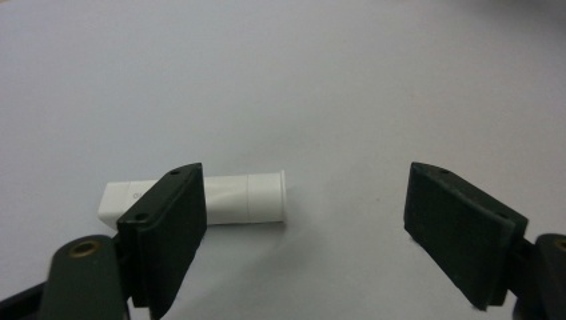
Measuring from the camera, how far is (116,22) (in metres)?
0.261

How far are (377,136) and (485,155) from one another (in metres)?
0.068

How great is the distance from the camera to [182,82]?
21.7 cm

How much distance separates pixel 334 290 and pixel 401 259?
0.038 m

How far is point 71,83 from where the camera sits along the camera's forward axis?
21.4 centimetres

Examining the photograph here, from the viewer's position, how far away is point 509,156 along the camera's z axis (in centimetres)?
18.2

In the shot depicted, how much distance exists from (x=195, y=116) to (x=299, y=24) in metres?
0.138

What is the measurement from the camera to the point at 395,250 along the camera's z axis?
0.147m

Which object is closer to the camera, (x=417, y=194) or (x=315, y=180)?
(x=417, y=194)

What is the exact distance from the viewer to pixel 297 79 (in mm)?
221

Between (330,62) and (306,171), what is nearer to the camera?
(306,171)

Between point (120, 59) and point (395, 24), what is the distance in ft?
0.794

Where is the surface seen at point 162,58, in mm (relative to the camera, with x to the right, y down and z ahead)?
(-98, -83, 233)

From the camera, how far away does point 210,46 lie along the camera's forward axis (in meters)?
0.244

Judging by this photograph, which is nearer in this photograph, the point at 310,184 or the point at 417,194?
the point at 417,194

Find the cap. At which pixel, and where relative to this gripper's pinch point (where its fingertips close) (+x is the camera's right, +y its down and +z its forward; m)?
[247, 198], offset (-0.026, 0.010, 0.024)

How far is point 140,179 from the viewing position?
16.9 centimetres

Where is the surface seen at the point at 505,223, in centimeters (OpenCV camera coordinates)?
(4.9, 1.4, 6.4)
